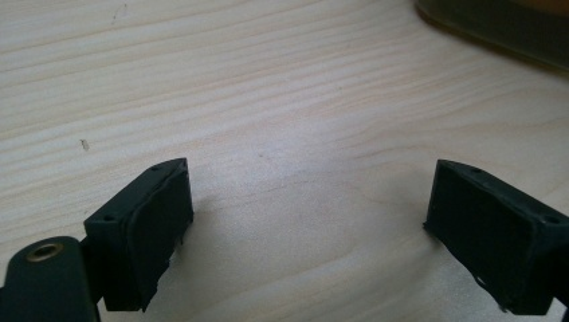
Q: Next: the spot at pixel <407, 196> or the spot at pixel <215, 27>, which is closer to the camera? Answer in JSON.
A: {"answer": "spot at pixel <407, 196>"}
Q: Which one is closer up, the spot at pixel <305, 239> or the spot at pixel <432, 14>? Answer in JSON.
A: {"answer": "spot at pixel <305, 239>"}
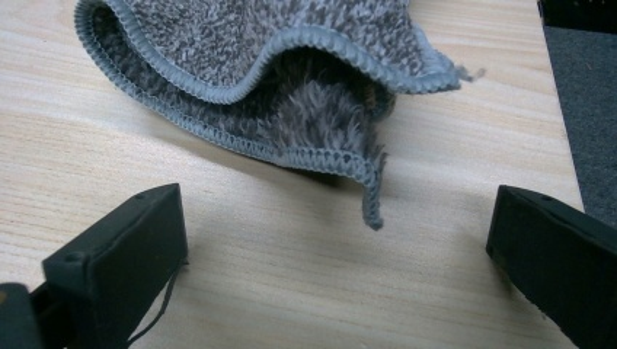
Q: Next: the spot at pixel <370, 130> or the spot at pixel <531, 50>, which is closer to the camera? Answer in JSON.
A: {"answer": "spot at pixel <370, 130>"}
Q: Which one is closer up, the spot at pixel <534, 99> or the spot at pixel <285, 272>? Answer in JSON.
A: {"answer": "spot at pixel <285, 272>"}
